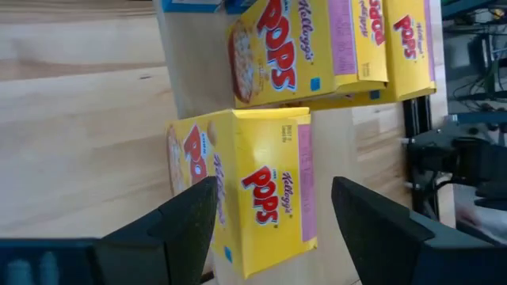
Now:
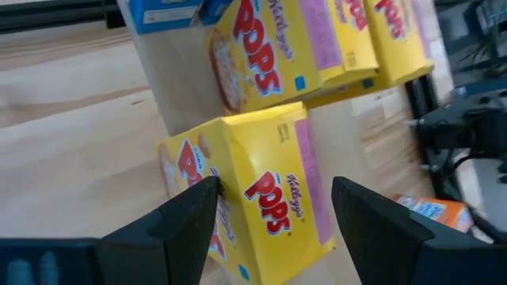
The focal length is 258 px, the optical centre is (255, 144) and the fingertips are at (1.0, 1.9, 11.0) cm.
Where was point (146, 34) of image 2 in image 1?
[171, 12]
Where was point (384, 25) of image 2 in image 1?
[399, 44]
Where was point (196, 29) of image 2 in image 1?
[219, 16]
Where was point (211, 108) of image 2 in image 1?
[222, 94]
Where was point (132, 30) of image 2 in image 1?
[158, 6]
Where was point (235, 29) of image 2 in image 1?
[260, 23]
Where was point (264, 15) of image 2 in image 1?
[291, 15]
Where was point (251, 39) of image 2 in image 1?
[274, 35]
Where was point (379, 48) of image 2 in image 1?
[391, 64]
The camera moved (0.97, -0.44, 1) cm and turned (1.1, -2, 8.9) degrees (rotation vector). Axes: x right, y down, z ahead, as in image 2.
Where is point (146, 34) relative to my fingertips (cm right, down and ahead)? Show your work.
Match in image 1: (171, 12)
Lens distortion: small
Without the rotation = (171, 12) rotated by (-1.1, 2, -8.9) degrees = (163, 33)
Parallax in x = 163 − 146 = 17 px
Pixels from centre = 163 − 255 = -92 px
Depth = (focal length × move right − pixels from centre × move ahead) ÷ parallax = (258 × 0.97 − (-92) × 1) ÷ 17 = (250.26 − (-92)) ÷ 17 = 342.26 ÷ 17 = 20.1 cm
Right of the camera ≈ -8.6 cm
Down from the camera ≈ -8.7 cm
Offset = (right, down, depth) − fingertips = (-8.6, -8.7, 20.1) − (1.0, 1.9, 11.0) = (-9.6, -10.6, 9.1) cm
If I closed now, would that point be between the fingertips? no
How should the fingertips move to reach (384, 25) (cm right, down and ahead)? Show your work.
Match in image 1: (399, 44)
Lens distortion: small
Without the rotation = (399, 44) rotated by (-1.1, 2, -8.9) degrees = (393, 26)
Parallax in x = 393 − 384 = 9 px, too small to triangulate
Depth ≈ 13.6 cm
Right of the camera ≈ 6.9 cm
Down from the camera ≈ -6.4 cm
Offset = (right, down, depth) − fingertips = (6.9, -6.4, 13.6) − (1.0, 1.9, 11.0) = (5.9, -8.3, 2.6) cm
If I closed now, would that point be between the fingertips? no
